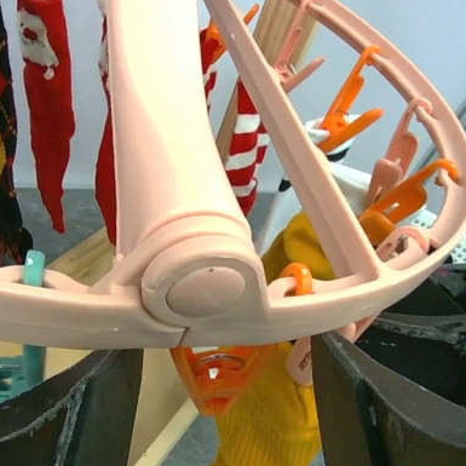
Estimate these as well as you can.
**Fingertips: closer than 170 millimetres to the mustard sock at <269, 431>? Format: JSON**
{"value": true}

